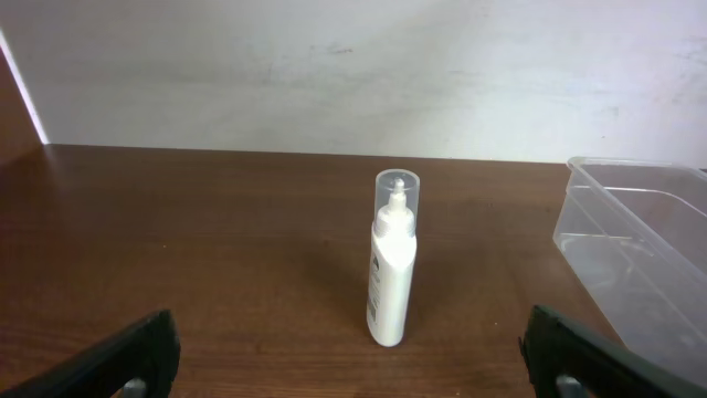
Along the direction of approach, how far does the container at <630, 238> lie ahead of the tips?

Measured along the approach axis, the fingertips are short of the container at <630, 238> by 17.6 centimeters.

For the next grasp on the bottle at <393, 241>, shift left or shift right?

The side of the gripper that the bottle at <393, 241> is on is the right.

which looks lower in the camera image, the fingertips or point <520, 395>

In the camera image, point <520, 395> appears lower than the fingertips.

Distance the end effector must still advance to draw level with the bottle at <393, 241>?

Along the tool axis, the bottle at <393, 241> sits beyond the tool tip by 13.7 centimeters.

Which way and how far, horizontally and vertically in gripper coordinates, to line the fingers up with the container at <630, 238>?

In the end effector's frame, pointing the fingers straight at the container at <630, 238> calls for a shift of 22.5 centimeters right and 8.3 centimeters down.

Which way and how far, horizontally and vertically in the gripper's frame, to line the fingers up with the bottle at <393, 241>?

To center the bottle at <393, 241> on the tool axis, the gripper moves 2.7 centimeters right and 6.1 centimeters down.

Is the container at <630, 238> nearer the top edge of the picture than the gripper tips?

Yes.

